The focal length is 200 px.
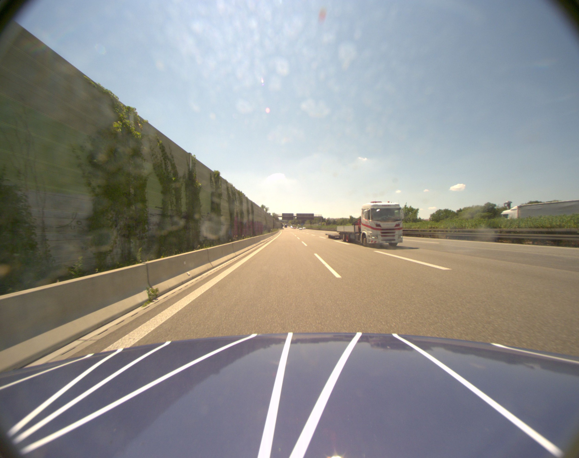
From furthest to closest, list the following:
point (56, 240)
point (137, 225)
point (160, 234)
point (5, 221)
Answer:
point (160, 234) > point (137, 225) > point (56, 240) > point (5, 221)

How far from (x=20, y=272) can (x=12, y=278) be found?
0.24m

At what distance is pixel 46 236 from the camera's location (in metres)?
4.35

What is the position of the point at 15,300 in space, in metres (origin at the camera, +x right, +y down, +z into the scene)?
(-4.74, 1.19, 3.50)

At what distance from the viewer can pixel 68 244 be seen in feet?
15.6

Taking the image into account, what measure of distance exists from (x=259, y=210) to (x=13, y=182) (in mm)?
30842

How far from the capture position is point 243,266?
31.0 ft

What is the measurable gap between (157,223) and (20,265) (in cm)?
421

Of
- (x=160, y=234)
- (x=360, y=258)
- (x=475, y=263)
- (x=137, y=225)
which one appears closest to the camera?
(x=137, y=225)

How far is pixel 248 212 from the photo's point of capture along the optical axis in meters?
25.8

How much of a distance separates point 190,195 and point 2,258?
7115mm

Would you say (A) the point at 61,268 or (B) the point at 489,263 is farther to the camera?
(B) the point at 489,263

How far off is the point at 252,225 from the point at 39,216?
79.9ft

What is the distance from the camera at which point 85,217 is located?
5.16 m

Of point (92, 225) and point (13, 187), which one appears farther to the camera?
point (92, 225)

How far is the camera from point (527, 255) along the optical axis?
10.9 m

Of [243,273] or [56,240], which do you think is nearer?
[56,240]

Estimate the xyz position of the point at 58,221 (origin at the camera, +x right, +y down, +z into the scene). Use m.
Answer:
(-5.21, -0.23, 4.57)

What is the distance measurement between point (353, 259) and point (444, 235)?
18.2 meters

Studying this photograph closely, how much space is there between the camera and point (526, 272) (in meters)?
7.14

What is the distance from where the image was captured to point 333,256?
12.0m

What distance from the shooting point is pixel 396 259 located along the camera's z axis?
10326 mm

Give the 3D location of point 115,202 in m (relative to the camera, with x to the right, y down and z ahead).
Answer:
(-5.12, -0.82, 5.94)
